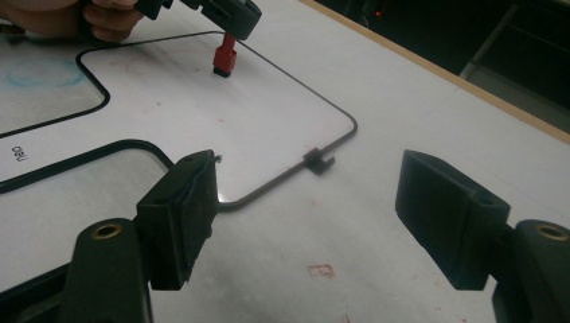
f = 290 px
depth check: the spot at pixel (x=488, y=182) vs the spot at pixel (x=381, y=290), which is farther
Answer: the spot at pixel (x=488, y=182)
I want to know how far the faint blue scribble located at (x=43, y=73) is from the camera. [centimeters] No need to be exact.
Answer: approx. 22 centimeters
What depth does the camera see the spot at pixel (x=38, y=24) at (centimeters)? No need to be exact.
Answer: approx. 23 centimeters
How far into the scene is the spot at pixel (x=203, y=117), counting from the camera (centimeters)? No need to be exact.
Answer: approx. 22 centimeters
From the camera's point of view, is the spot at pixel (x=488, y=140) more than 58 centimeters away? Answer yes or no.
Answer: no
